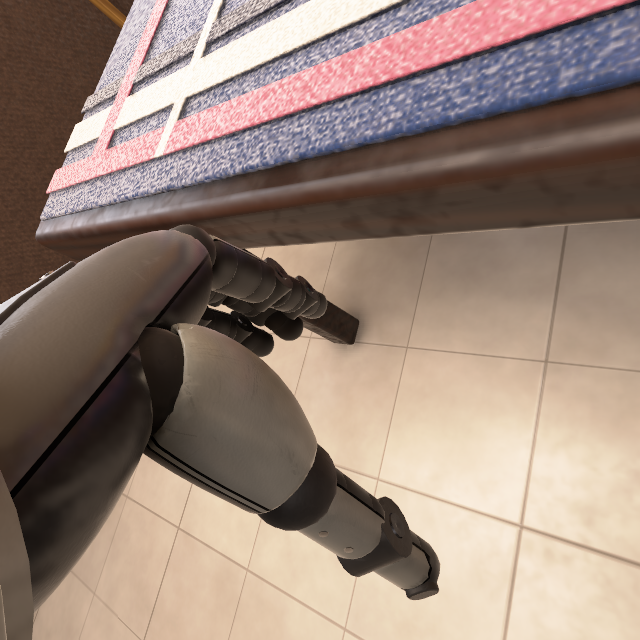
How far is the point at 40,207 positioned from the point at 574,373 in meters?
1.669

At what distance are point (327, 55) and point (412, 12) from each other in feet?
0.239

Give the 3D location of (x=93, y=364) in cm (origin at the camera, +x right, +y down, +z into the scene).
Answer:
(-3.1, 0.6, 6.4)

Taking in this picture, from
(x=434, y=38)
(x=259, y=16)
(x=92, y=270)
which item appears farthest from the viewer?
(x=259, y=16)

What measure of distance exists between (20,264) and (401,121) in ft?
5.371

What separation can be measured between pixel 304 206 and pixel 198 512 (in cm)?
118.8

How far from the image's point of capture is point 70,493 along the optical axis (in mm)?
55

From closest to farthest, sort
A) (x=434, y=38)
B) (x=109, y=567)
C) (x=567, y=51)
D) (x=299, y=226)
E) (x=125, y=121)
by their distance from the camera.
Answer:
(x=567, y=51)
(x=434, y=38)
(x=299, y=226)
(x=125, y=121)
(x=109, y=567)

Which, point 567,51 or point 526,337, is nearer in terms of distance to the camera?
point 567,51

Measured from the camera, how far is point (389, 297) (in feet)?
3.775

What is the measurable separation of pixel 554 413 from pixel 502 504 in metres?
0.191

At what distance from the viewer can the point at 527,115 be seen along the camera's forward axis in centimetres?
24.1

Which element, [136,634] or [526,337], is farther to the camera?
[136,634]

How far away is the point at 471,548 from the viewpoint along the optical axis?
848mm

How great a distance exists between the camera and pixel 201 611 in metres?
1.175

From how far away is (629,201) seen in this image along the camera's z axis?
0.796 feet

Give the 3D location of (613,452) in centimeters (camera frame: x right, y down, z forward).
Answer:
(48.8, 22.1, 76.7)

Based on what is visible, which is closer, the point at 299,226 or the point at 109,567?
the point at 299,226

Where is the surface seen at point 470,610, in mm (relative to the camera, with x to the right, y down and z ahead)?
(266, 514, 815)

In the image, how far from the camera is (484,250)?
1036 millimetres

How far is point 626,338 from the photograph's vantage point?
0.811 m

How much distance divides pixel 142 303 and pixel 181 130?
442 mm

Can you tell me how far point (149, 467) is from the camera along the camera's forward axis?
150.1cm
